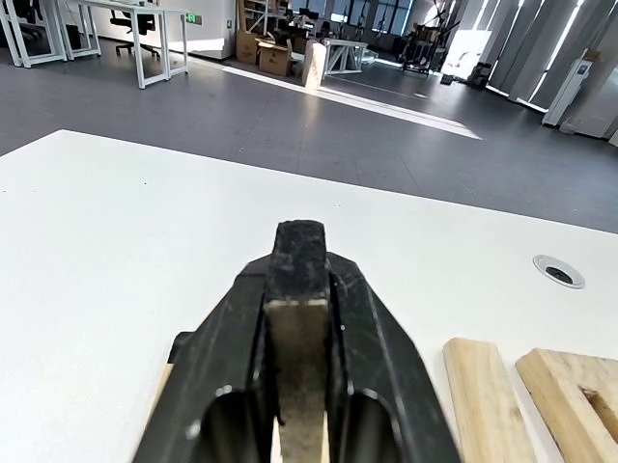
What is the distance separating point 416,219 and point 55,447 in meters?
0.42

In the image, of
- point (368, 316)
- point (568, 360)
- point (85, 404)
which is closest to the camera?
point (368, 316)

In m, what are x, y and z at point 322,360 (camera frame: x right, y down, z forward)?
(0.003, 0.026, 0.067)

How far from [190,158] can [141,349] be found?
315 millimetres

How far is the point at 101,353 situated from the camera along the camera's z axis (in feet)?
0.63

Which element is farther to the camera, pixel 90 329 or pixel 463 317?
pixel 463 317

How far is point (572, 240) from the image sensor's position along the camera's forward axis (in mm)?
452

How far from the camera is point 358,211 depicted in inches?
16.04

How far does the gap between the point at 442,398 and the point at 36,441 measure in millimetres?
246

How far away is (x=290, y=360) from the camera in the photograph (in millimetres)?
66

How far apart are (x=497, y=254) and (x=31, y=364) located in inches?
18.63

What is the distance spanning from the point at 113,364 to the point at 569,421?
29.6 cm

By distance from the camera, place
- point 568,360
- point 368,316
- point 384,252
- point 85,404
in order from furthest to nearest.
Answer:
point 384,252, point 568,360, point 85,404, point 368,316

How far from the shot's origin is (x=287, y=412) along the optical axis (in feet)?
0.25

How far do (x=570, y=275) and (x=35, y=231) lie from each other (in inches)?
23.71

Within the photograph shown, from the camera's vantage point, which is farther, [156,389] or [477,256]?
[477,256]

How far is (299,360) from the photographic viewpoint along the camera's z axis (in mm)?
67

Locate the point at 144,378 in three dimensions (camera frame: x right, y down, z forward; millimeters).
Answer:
(-104, 83, 184)

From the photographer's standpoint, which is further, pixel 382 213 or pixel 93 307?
pixel 382 213

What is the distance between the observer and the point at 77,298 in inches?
8.70

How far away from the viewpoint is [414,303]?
0.28m

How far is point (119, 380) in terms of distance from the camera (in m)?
0.18

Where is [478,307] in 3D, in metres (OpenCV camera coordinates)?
(0.172, 0.061, 0.298)
